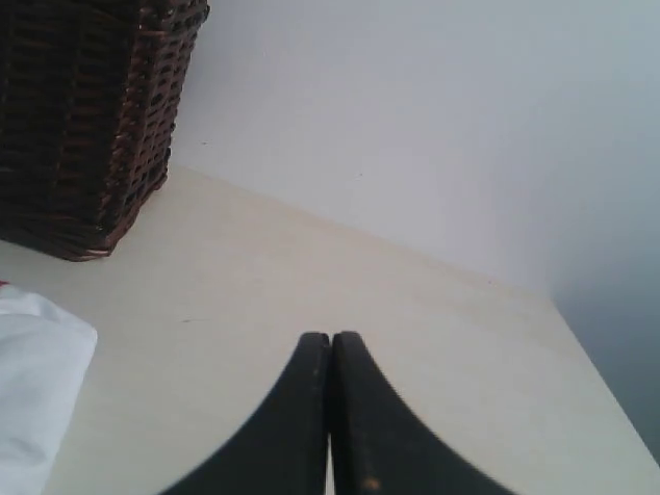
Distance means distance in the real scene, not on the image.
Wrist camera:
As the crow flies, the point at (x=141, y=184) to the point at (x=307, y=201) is 0.269 m.
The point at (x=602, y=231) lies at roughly 0.691 m from the camera.
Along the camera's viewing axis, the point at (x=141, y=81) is 0.388 m out.
